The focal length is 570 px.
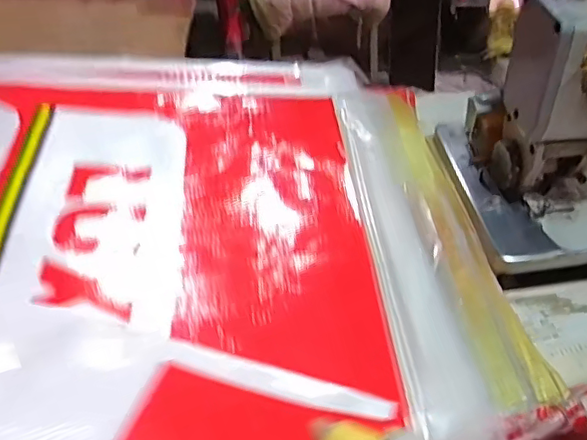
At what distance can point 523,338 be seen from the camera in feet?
1.58

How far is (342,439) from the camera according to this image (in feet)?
1.08

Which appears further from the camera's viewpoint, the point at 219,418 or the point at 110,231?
the point at 110,231

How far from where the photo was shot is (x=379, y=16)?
5.904 ft

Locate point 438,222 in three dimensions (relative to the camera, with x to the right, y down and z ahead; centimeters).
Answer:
(15.1, 0.2, 57.8)

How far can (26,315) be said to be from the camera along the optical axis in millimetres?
395

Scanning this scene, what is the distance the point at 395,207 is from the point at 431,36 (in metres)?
1.76

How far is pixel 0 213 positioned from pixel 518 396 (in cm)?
46.6

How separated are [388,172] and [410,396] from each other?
0.957 ft

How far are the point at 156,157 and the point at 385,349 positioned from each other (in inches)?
12.72

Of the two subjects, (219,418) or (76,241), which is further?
(76,241)

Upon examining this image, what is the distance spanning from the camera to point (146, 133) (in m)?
0.66

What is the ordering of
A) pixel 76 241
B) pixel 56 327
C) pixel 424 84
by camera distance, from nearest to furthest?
1. pixel 56 327
2. pixel 76 241
3. pixel 424 84

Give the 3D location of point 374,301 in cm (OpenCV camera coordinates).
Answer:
(7.2, 7.1, 49.4)

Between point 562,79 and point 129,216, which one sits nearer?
point 562,79

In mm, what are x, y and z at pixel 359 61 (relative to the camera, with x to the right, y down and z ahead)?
(229, -528, 1932)

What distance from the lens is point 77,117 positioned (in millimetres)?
664

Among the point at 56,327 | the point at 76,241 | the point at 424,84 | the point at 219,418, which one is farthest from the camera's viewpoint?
the point at 424,84

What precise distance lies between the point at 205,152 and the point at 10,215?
0.605 feet

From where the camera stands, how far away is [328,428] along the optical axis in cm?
33.5

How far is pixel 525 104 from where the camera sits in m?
0.51

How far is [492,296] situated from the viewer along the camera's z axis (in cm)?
50.7

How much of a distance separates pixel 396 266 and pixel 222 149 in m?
0.23
